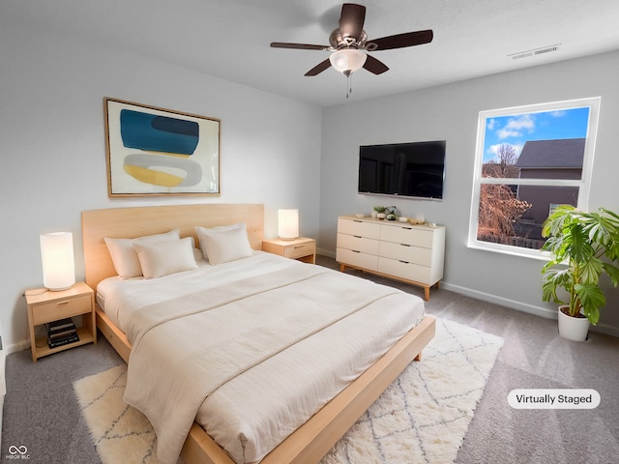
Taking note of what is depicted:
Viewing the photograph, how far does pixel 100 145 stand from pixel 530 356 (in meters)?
4.21

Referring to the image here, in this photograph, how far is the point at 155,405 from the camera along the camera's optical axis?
5.31 feet

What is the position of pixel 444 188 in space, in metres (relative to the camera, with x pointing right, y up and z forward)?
(1.71, 0.55, 3.95)

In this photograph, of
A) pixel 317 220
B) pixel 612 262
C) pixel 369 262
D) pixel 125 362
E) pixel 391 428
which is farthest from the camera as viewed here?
pixel 317 220

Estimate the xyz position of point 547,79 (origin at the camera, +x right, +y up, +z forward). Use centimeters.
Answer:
(240, 153, 312)

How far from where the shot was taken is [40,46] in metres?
2.48

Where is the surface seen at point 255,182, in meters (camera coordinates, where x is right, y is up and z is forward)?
(-0.74, 0.68, 4.26)

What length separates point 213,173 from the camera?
3727 millimetres

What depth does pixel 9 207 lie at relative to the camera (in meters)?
2.44

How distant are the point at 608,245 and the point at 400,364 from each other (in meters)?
2.04

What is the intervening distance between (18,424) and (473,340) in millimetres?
3324

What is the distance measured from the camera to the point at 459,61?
3049mm

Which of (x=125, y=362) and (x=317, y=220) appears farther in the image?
(x=317, y=220)

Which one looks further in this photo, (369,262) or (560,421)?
(369,262)

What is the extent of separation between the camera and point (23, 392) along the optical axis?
204 centimetres

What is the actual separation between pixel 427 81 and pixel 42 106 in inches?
152

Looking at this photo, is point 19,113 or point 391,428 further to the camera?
point 19,113

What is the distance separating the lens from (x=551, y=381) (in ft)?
7.50

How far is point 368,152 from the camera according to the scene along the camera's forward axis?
4.60 meters

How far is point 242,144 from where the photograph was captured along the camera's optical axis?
13.2 feet

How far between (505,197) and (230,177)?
3319 mm

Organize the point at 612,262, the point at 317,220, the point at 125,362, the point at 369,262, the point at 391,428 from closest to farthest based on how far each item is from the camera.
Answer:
the point at 391,428 < the point at 125,362 < the point at 612,262 < the point at 369,262 < the point at 317,220

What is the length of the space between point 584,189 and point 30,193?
5.00 meters
